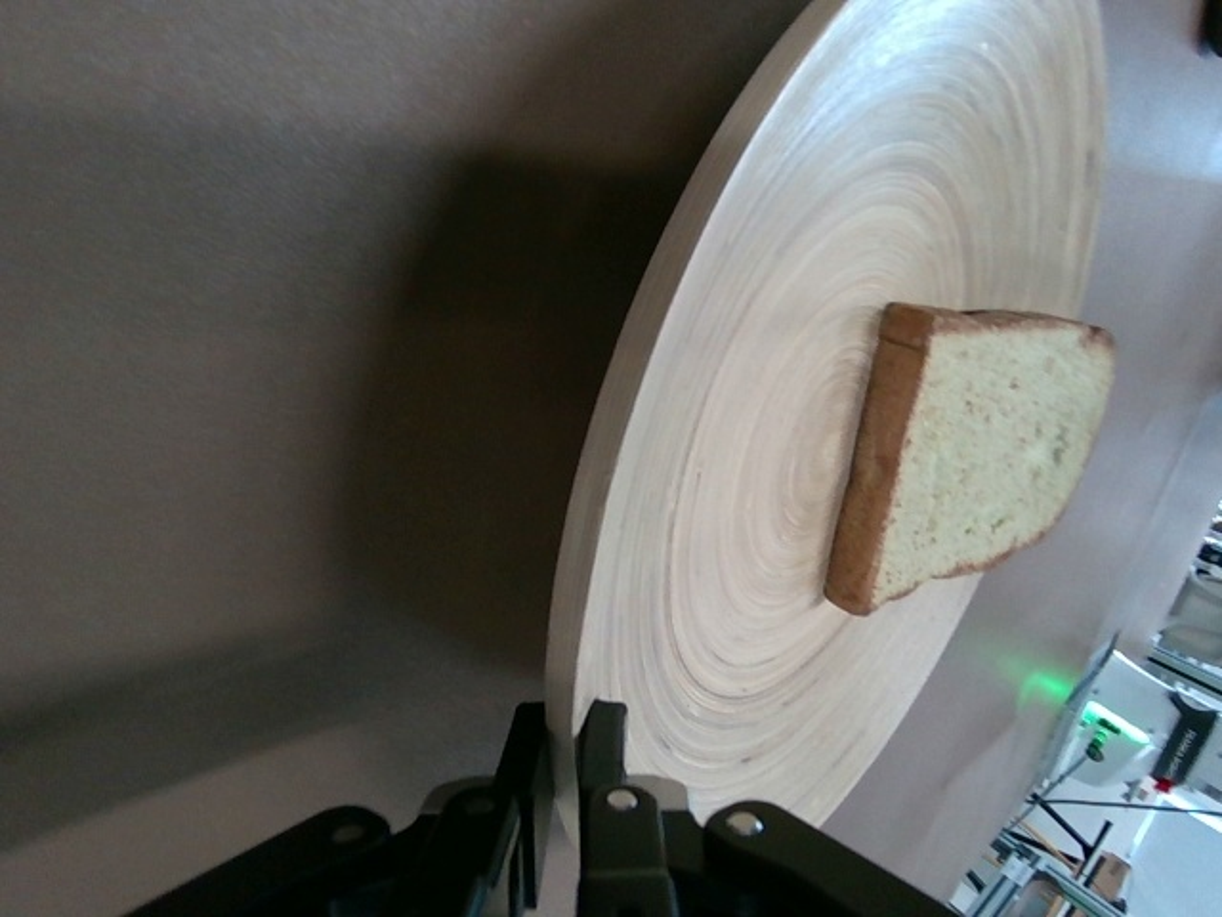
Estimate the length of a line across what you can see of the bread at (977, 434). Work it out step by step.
Actual size ~ 10.5 cm
Edges: (947, 578), (1004, 312)
Apparent size = sqrt((1004 - 947)**2 + (578 - 312)**2) = 272 px
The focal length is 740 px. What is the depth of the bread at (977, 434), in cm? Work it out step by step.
Depth = focal length * actual size / apparent size = 740 * 10.5 / 272 = 28.6 cm
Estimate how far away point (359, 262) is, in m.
0.139
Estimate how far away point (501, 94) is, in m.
0.145
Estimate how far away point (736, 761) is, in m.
0.251
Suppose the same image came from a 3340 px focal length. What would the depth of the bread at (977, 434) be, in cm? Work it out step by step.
Depth = focal length * actual size / apparent size = 3340 * 10.5 / 272 = 128.9 cm
